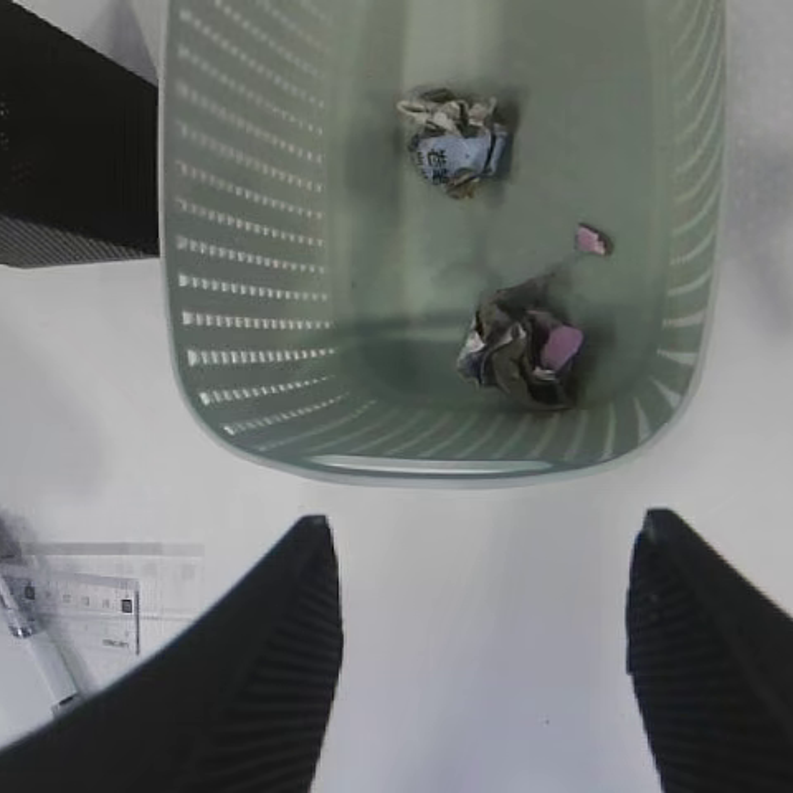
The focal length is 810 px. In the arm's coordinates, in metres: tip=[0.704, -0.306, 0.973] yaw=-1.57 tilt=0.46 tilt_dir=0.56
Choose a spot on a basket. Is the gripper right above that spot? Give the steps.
Basket: pixel (450, 446)
Where the gripper would land: (576, 431)
Gap right in the picture ≈ -0.039 m
Gap up in the picture ≈ -0.005 m
Picture right, in the arm's axes = (cos(yaw), sin(yaw)) = (cos(-1.57), sin(-1.57)) = (0.001, -1.000)
Picture up, in the arm's axes = (-sin(yaw), cos(yaw)) = (1.000, 0.001)
Move = gap right × picture right + gap up × picture up = -0.039 × (0.001, -1.000) + (-0.005) × (1.000, 0.001) = (-0.005, 0.039) m
New position = tip + move = (0.704, -0.306) + (-0.005, 0.039) = (0.699, -0.267) m
Length of the move = √((-0.005)² + 0.039²) = 0.039 m
Lined up (within 0.02 m)? 0.039 ≥ 0.02, so no
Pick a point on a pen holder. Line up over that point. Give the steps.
Pen holder: pixel (37, 149)
Where the gripper would land: (576, 431)
Gap right in the picture ≈ -0.178 m
Gap up in the picture ≈ 0.091 m
Picture right, in the arm's axes = (cos(yaw), sin(yaw)) = (cos(-1.57), sin(-1.57)) = (0.001, -1.000)
Picture up, in the arm's axes = (-sin(yaw), cos(yaw)) = (1.000, 0.001)
Move = gap right × picture right + gap up × picture up = -0.178 × (0.001, -1.000) + 0.091 × (1.000, 0.001) = (0.091, 0.178) m
New position = tip + move = (0.704, -0.306) + (0.091, 0.178) = (0.795, -0.128) m
Length of the move = √(0.091² + 0.178²) = 0.200 m
Already lined up (within 0.02 m)? 0.200 ≥ 0.02, so no
